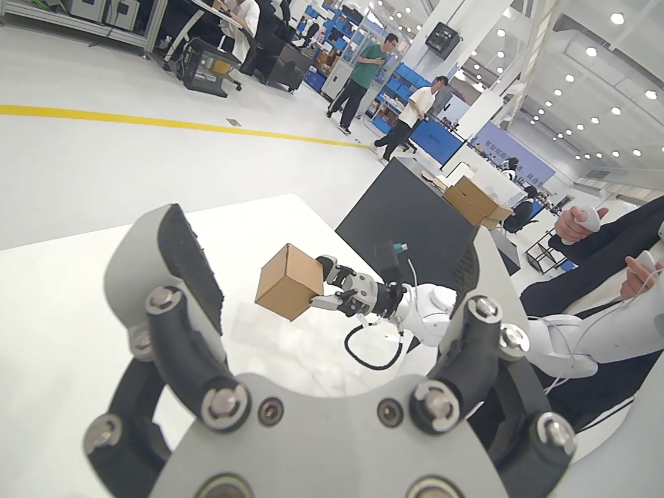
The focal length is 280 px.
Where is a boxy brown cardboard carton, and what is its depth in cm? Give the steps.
Location: (291, 279)
Edges: (272, 310), (308, 256)
Size in pixels = √((308 − 272)² + (310 − 256)²) = 65 px
Real size ≈ 10.8 cm
Distance = focal length × real size ÷ size in pixels = 280 × 10.8 ÷ 65 = 46.5 cm
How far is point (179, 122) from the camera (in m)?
2.18
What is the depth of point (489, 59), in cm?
625.5
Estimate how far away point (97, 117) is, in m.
1.69
